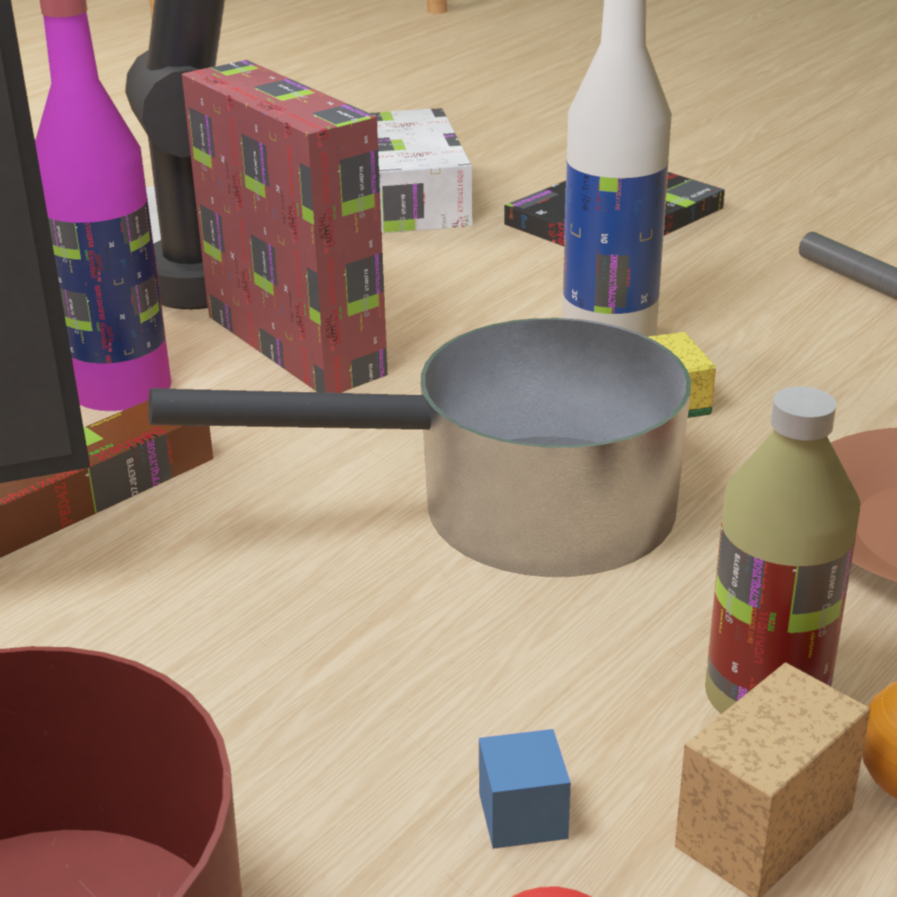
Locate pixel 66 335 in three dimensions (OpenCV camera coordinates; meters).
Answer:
(-0.209, -0.062, 0.790)

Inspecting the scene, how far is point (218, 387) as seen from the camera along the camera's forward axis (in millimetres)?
1100

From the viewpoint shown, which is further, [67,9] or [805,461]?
[67,9]

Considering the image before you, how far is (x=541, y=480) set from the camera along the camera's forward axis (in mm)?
851

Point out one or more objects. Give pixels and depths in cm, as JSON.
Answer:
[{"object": "pot", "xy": [519, 401], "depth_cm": 100.8}]

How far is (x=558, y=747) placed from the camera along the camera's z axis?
27.83 inches

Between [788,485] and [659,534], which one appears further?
[659,534]

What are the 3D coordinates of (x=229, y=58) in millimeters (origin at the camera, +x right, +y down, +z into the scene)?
(-280, -497, 1839)

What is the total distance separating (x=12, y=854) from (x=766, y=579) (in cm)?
39.3

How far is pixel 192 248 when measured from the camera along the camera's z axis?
120.5 centimetres

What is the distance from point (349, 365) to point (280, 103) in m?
0.197

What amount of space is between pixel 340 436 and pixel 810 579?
0.418m

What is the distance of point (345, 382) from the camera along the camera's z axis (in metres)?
1.089

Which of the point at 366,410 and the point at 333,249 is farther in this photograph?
the point at 333,249

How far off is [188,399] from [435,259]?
49.8 centimetres

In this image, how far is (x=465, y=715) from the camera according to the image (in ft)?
2.570

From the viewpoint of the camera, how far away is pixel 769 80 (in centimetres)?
173.2

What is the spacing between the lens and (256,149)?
1.041 meters
